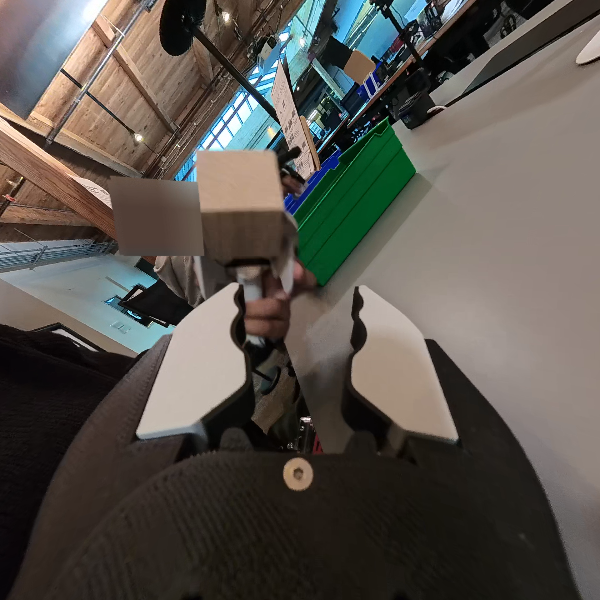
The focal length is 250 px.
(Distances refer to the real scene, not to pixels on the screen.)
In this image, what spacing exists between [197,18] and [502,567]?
245.6 cm

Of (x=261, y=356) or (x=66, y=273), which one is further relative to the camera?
(x=66, y=273)

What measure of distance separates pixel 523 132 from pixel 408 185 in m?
0.17

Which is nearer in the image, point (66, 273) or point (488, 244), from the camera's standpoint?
point (488, 244)

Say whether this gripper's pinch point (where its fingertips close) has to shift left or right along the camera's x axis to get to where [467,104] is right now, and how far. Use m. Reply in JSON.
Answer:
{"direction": "right", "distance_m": 0.306}

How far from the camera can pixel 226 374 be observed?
0.08m

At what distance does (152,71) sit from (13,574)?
5686mm

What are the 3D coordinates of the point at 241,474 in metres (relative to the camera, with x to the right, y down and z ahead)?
(-0.012, 0.035, 0.050)

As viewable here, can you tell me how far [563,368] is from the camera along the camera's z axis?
13.1 cm

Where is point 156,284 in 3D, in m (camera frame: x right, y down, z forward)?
(-0.730, -0.077, 1.277)

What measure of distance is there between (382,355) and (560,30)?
23.49 inches

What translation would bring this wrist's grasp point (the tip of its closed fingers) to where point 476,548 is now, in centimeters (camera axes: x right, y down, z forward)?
(3.0, 4.8, -10.4)

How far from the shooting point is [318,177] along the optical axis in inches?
33.56

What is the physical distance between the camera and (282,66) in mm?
1025

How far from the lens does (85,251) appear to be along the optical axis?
475.9 centimetres

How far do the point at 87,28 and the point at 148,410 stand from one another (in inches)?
109.86

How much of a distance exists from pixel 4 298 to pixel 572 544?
485.5 cm

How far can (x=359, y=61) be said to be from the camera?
7.233ft

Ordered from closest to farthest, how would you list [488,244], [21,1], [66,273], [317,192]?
[488,244], [317,192], [21,1], [66,273]

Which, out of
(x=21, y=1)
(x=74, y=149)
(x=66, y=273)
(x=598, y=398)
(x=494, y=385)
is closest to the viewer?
(x=598, y=398)

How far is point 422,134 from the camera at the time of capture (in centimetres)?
56.4

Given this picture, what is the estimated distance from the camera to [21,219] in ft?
10.75

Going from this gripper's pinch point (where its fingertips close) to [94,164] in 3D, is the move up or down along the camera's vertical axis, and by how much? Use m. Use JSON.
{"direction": "up", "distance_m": 2.241}

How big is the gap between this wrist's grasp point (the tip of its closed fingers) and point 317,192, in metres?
0.52

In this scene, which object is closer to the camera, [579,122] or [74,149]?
[579,122]

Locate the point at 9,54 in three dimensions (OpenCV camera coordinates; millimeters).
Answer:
(-1844, -1557, 1599)

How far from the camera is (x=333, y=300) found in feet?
1.29
